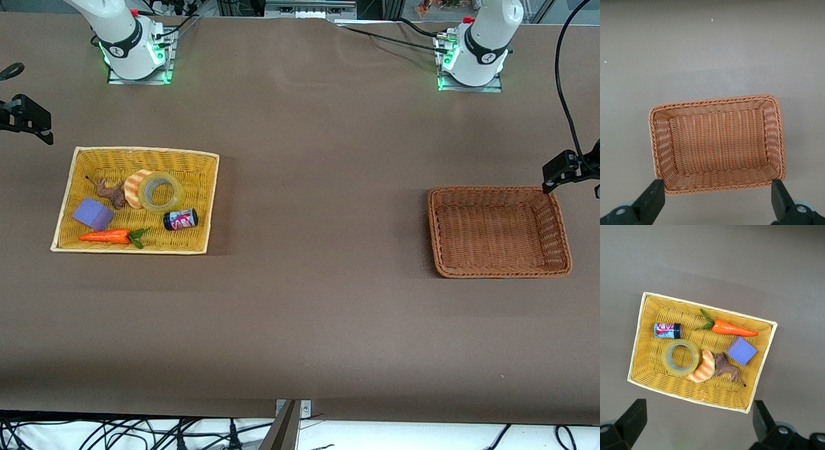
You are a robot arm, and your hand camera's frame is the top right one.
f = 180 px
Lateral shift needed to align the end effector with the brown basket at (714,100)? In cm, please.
2.9 cm left
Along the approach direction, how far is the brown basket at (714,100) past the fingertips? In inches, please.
12.1 in
